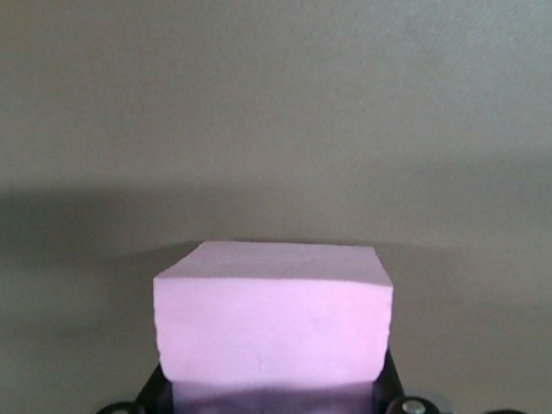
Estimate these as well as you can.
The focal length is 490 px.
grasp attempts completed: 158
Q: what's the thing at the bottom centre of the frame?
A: It's a pale pink block.
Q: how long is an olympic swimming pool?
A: An Olympic swimming pool is 50 metres long.
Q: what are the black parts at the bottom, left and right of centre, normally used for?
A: They look like gripper fingers, which are used for grasping and holding objects.
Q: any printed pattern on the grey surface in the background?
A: No, it's plain grey with just some soft shadows across it.
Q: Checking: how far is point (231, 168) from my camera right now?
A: 0.193 meters
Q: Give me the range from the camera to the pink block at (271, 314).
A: 0.126 meters
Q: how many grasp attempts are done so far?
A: 158 grasp attempts have been completed.
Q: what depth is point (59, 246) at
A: 0.203 meters
